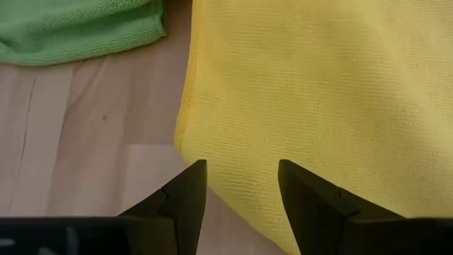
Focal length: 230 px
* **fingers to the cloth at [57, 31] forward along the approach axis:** 7.7 centimeters
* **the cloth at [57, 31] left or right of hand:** left
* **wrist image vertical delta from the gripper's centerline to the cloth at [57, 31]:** up by 6.3 centimeters
